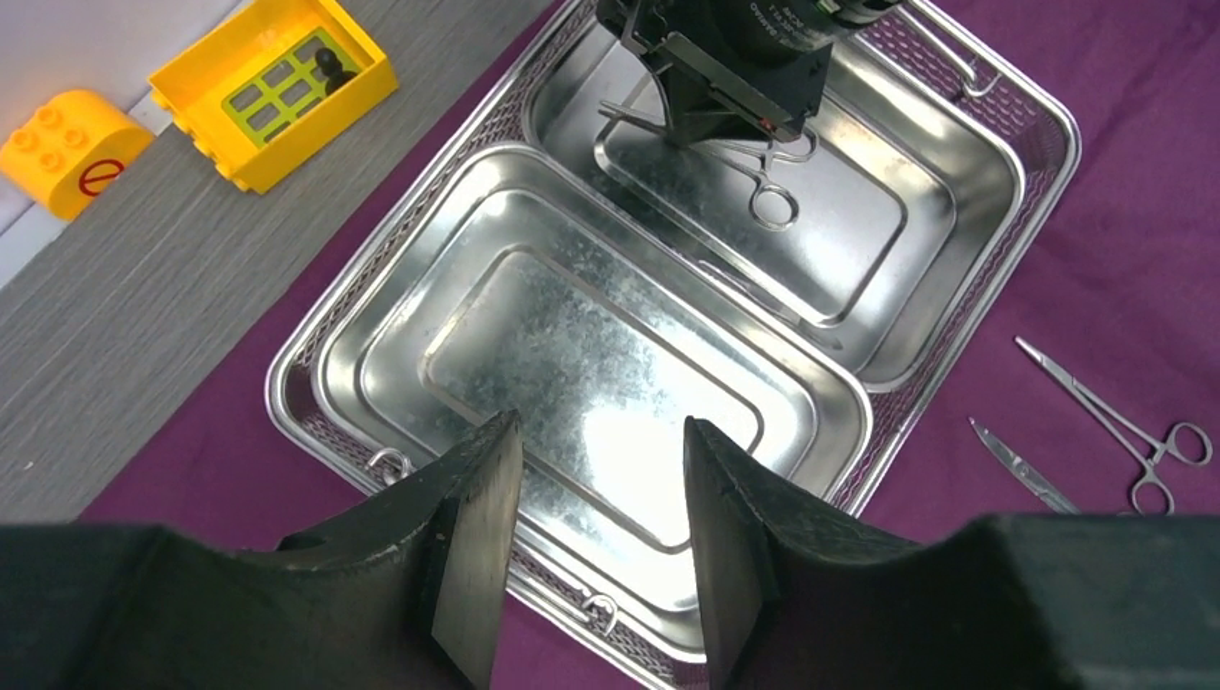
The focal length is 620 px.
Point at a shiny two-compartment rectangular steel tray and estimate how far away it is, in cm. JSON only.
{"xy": [603, 281], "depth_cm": 34.2}
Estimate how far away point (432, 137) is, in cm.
34.6
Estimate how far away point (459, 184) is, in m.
0.30
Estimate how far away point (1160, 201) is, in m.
0.39
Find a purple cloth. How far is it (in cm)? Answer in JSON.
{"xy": [1111, 293], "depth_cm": 38.2}
